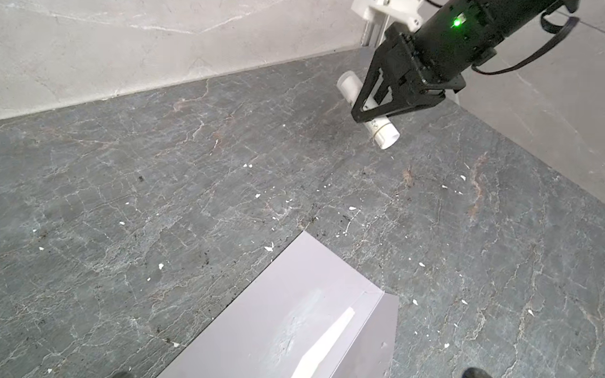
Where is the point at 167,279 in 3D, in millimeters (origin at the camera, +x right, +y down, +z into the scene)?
(-133, 83, 314)

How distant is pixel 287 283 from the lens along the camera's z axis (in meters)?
0.333

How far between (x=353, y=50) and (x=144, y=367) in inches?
27.59

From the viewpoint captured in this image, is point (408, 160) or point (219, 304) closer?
point (219, 304)

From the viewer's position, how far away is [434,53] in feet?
1.024

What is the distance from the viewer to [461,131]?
23.83 inches

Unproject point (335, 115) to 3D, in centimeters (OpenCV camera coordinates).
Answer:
(5.5, -11.7, 56.6)

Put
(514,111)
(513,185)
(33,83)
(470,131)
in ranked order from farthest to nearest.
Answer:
(514,111), (470,131), (513,185), (33,83)

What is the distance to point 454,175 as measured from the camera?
20.10 inches

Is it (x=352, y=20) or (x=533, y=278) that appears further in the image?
(x=352, y=20)

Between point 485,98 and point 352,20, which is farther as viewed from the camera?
point 352,20

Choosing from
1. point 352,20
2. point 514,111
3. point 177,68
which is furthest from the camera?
point 352,20

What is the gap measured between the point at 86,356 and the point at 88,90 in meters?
0.380

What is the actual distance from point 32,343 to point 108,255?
0.288ft

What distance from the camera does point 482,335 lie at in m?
0.333

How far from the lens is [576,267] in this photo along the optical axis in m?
0.424

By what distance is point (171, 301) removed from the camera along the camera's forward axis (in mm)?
300

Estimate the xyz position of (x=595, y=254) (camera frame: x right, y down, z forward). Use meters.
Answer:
(0.399, 0.085, 0.447)

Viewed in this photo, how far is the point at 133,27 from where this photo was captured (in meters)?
0.486

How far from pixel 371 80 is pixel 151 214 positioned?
0.279m

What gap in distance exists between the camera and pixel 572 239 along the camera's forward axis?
459 mm

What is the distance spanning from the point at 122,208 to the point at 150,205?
28mm

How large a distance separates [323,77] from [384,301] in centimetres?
44.2
